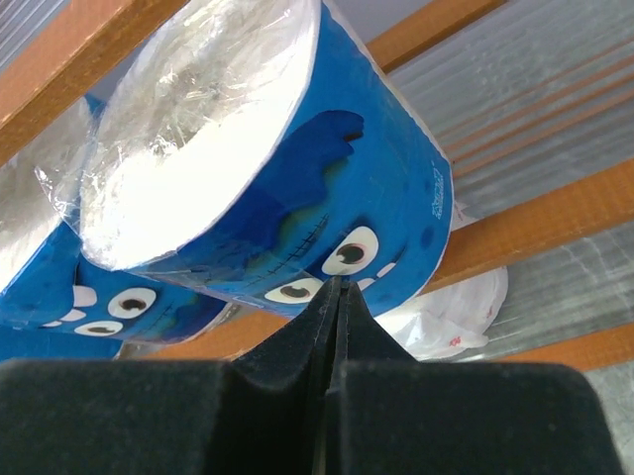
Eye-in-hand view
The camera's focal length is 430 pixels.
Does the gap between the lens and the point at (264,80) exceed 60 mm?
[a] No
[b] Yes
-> b
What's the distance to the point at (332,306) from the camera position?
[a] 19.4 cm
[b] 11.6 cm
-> b
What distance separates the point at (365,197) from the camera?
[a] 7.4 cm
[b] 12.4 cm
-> b
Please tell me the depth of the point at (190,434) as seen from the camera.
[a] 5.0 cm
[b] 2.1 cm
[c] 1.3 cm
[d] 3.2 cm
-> d
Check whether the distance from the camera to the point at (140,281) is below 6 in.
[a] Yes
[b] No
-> b
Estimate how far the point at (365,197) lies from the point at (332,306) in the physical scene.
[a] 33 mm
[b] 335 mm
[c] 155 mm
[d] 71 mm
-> a
